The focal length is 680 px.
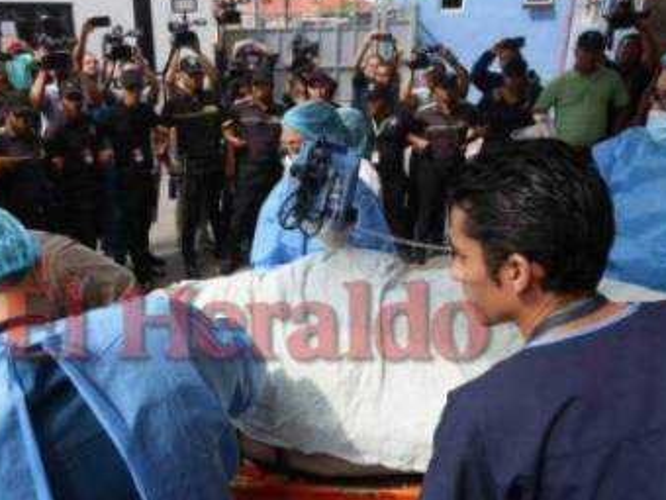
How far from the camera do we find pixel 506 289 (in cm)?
114

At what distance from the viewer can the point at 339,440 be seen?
187cm

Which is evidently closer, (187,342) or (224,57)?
(187,342)

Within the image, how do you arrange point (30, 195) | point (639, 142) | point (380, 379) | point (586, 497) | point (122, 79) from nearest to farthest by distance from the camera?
point (586, 497) → point (380, 379) → point (639, 142) → point (30, 195) → point (122, 79)

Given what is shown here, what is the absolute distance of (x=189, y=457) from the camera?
1158mm

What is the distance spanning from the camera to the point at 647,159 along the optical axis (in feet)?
8.26

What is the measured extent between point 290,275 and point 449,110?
4.02 metres

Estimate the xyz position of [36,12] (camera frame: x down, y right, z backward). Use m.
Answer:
(-5.19, -6.53, -14.89)

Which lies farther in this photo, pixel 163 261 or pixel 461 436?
pixel 163 261

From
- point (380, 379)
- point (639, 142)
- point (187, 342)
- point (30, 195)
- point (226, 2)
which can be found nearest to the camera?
point (187, 342)

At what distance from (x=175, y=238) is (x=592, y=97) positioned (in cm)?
405

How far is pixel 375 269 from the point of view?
7.48 ft

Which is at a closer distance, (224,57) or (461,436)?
(461,436)

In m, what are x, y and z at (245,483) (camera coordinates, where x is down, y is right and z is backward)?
(0.65, -0.24, -1.85)

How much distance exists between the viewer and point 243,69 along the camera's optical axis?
8.12 meters

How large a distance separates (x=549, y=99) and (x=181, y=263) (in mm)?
3504

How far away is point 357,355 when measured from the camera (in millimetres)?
2007

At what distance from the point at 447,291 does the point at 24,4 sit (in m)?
15.3

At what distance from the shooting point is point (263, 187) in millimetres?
5613

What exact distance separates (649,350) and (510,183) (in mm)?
319

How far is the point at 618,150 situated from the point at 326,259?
1.15 meters

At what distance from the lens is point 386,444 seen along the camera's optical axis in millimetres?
1864

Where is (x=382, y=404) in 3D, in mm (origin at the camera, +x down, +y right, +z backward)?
(435, 137, -1918)
